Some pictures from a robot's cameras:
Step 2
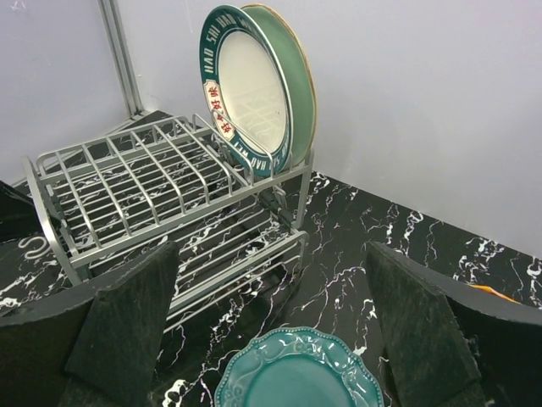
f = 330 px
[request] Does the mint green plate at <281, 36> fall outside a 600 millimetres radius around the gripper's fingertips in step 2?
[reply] no
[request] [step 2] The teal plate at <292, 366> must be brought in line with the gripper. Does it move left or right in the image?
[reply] left
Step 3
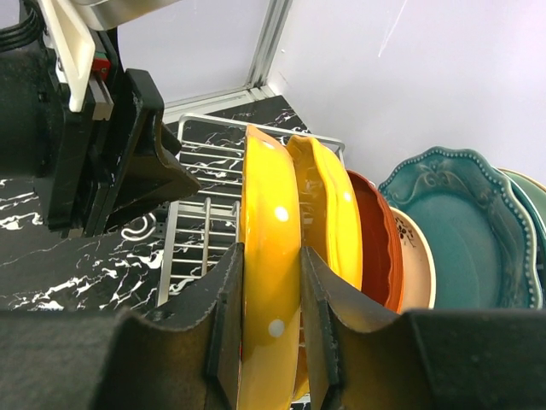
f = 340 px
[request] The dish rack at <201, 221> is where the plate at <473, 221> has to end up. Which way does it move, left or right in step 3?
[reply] left
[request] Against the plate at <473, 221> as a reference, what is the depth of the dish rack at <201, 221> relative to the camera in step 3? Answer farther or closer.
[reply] farther
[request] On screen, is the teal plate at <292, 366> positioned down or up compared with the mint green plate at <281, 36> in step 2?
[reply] down
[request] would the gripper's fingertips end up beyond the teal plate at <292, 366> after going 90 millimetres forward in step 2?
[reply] yes
